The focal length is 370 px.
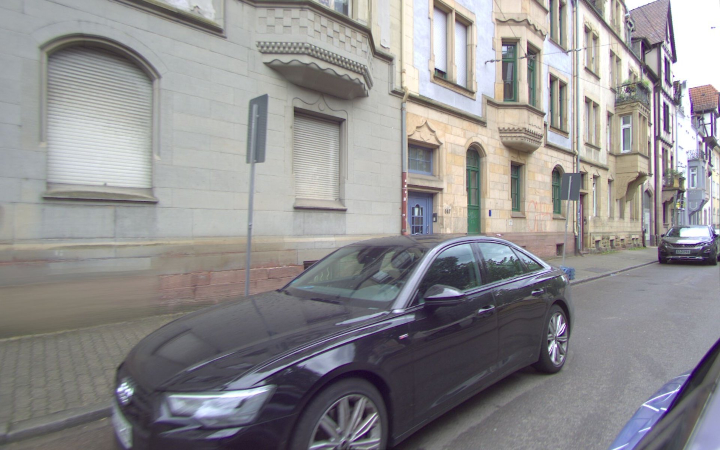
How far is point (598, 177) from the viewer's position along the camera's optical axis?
64.4 ft

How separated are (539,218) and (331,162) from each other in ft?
32.8

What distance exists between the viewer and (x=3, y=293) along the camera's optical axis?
15.1 ft

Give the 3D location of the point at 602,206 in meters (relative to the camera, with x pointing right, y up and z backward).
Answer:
(12.97, 0.71, -19.50)

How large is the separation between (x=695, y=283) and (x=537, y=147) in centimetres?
616

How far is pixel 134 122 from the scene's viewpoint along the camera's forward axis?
227 inches

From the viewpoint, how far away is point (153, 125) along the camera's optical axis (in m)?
5.83

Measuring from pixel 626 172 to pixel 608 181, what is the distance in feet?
6.46

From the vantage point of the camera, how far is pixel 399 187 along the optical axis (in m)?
9.37

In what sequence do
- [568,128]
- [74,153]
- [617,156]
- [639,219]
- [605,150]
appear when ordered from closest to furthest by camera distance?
[74,153], [568,128], [605,150], [617,156], [639,219]

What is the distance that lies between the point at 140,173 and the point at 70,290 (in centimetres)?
185

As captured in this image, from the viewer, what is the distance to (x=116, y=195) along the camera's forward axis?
5.47 metres

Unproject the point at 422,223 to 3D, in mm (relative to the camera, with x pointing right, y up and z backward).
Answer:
(1883, -84, -10409)

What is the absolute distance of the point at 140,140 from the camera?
19.0ft

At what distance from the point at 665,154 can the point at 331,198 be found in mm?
31566

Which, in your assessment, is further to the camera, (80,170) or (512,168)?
(512,168)

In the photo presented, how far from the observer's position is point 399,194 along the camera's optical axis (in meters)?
9.38

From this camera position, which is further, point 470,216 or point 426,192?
point 470,216

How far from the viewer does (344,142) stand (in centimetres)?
829

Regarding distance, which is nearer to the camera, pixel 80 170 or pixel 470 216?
pixel 80 170

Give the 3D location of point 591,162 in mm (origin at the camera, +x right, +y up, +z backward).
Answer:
(11682, 2753, -18380)

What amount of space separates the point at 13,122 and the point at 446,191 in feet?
30.0

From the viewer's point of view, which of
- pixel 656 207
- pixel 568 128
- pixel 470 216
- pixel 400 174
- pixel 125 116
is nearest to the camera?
pixel 125 116
